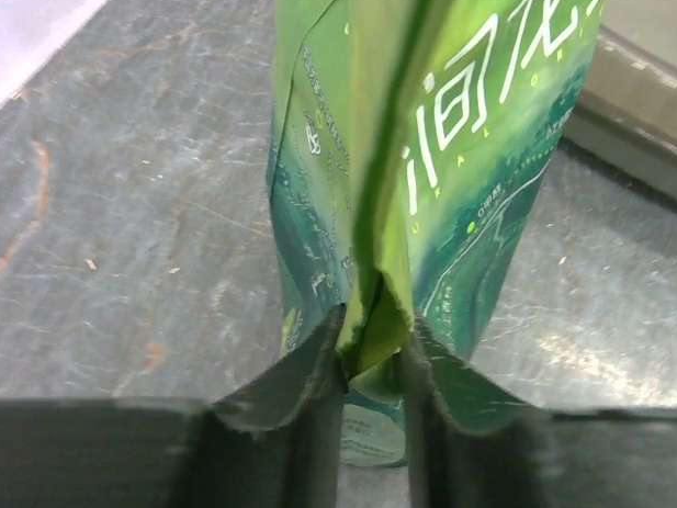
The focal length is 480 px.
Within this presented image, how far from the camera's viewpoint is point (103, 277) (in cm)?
35.1

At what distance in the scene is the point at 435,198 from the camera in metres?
0.129

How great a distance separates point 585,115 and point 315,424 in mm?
267

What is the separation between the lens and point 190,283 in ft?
1.106

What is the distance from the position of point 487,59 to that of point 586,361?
218 millimetres

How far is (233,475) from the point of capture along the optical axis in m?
0.046

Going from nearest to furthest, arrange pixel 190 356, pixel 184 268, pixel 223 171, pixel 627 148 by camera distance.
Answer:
pixel 627 148 < pixel 190 356 < pixel 184 268 < pixel 223 171

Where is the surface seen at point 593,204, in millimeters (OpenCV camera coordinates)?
(172, -33, 305)

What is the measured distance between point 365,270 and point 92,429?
8.3 centimetres

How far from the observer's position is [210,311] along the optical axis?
326 millimetres

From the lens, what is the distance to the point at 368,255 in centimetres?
11.3

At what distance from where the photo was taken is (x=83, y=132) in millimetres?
407

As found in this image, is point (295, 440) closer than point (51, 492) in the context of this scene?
No

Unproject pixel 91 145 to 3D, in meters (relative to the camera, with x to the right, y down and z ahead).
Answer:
(-0.199, -0.088, 0.401)

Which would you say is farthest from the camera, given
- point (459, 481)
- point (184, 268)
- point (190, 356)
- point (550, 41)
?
point (184, 268)

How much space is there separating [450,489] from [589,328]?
25.9 cm

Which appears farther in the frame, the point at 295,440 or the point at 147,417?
the point at 295,440

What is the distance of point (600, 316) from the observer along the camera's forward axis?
0.278 metres

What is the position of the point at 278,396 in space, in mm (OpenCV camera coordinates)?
(-10, 24, 81)

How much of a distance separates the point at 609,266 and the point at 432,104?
0.768ft

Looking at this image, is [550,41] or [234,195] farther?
[234,195]

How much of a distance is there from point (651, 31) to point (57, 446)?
1.463 feet

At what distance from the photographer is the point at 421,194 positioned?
0.410 ft
